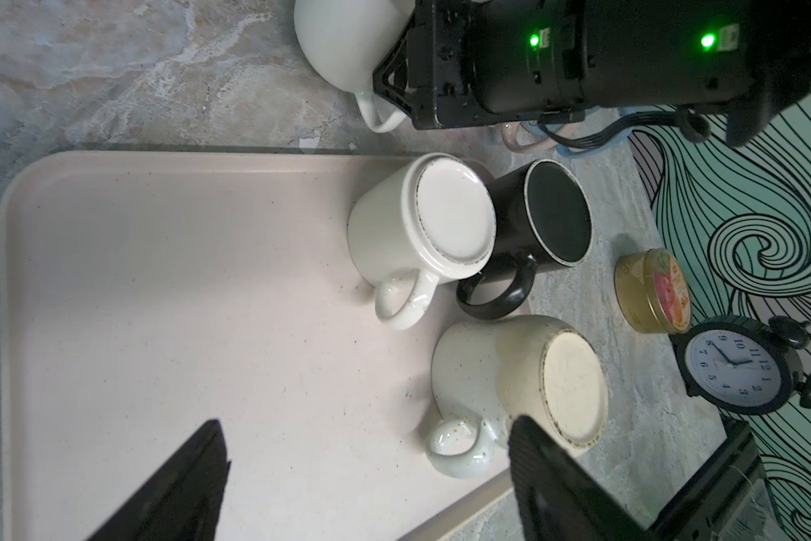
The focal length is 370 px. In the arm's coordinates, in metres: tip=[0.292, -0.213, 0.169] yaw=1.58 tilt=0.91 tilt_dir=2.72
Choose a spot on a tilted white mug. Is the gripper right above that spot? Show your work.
Tilted white mug: at (349, 2)
Where the gripper would land: (241, 393)
Offset right in the picture ≈ 0.028 m
Offset up in the picture ≈ 0.224 m
Picture right, in the arm's axes = (cos(yaw), sin(yaw)) = (cos(1.58), sin(1.58)) = (-0.009, 1.000)
Picture up, in the arm's axes = (-sin(yaw), cos(yaw)) = (-1.000, -0.009)
Move = offset right × picture right + offset up × picture up = 0.028 × (-0.009, 1.000) + 0.224 × (-1.000, -0.009) = (-0.224, 0.026) m
Goal = tip + move = (0.292, -0.213) + (-0.224, 0.026) = (0.068, -0.187) m
Distance to move = √((-0.224)² + 0.026²) = 0.226 m
Lined up (within 0.02 m)? 0.226 ≥ 0.02, so no
